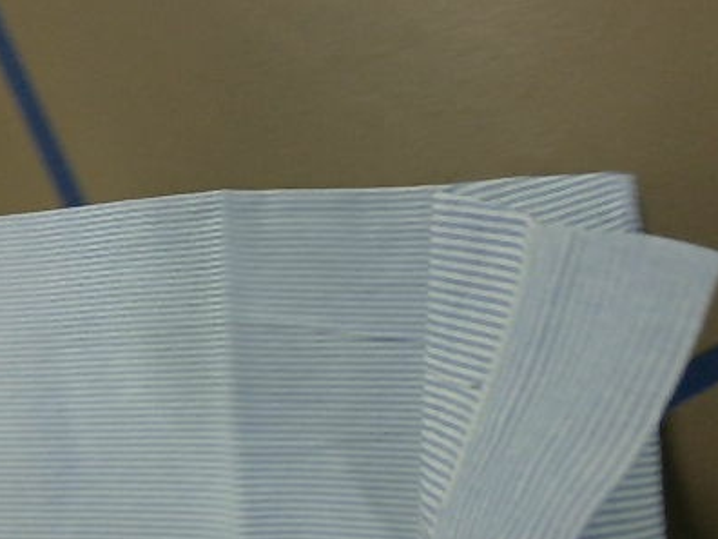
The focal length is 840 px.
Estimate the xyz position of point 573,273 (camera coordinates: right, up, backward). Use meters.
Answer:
(0.054, -0.001, -0.209)

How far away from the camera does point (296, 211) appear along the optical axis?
11.22 inches

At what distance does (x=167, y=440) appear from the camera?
0.952 ft

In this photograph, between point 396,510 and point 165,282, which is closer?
point 396,510

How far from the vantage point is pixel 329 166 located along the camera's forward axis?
0.291m

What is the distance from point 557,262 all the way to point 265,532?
0.134 meters

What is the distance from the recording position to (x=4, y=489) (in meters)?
0.310

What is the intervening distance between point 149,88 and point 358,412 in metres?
0.146

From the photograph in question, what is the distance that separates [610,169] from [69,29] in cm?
21.4

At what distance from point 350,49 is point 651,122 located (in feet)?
0.343

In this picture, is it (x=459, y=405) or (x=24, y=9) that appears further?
(x=24, y=9)

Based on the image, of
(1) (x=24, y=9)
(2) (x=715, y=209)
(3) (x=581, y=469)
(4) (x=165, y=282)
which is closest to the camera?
(3) (x=581, y=469)

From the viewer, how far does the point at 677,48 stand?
0.857ft

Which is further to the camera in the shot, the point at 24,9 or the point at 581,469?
the point at 24,9

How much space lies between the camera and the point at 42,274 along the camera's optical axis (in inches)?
12.44

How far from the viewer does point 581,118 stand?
0.877ft

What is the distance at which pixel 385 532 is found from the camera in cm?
26.2

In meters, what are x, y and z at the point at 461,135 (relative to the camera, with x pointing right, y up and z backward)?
(0.034, 0.045, -0.279)

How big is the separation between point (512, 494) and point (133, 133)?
0.671 ft

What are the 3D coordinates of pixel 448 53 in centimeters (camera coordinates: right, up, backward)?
(3.0, 7.3, -28.4)

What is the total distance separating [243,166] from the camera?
301mm

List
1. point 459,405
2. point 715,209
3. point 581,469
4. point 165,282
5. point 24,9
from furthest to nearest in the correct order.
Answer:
1. point 24,9
2. point 165,282
3. point 715,209
4. point 459,405
5. point 581,469

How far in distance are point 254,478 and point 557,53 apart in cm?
17.1
